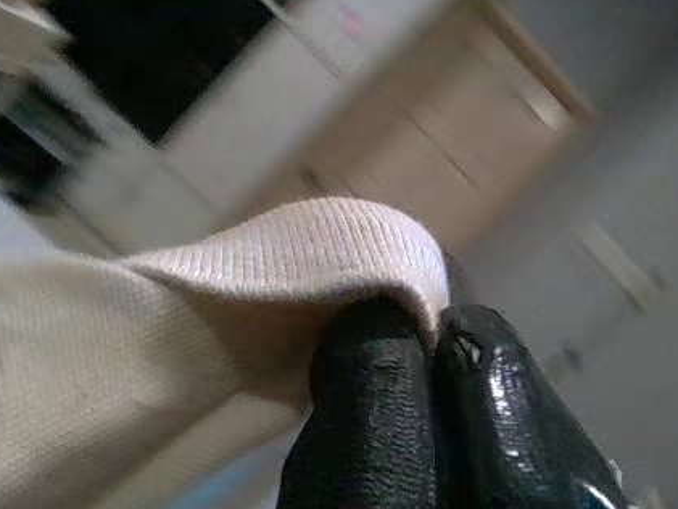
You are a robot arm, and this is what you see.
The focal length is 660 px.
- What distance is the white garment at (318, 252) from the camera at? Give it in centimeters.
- 8.6 centimeters
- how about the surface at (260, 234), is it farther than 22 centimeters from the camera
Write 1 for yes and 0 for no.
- 0
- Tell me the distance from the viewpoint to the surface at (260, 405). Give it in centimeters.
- 9.5 centimeters
